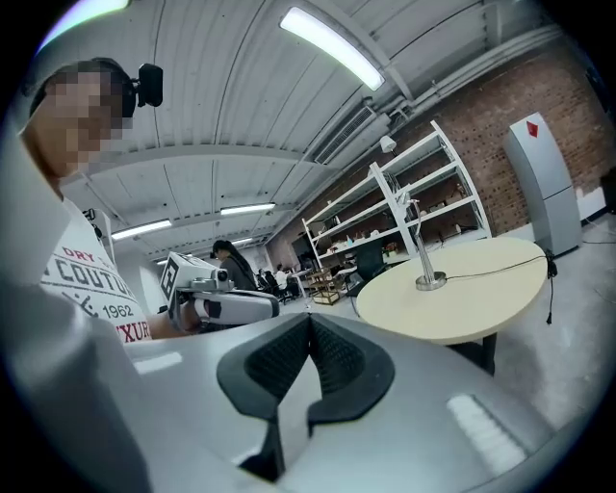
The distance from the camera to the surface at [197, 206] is 251.0 cm.
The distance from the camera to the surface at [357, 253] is 218.6 cm.
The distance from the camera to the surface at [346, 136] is 187.8 cm.
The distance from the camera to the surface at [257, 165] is 222.9 cm.
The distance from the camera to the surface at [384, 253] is 226.0 cm.
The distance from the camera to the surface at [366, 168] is 251.3 cm.
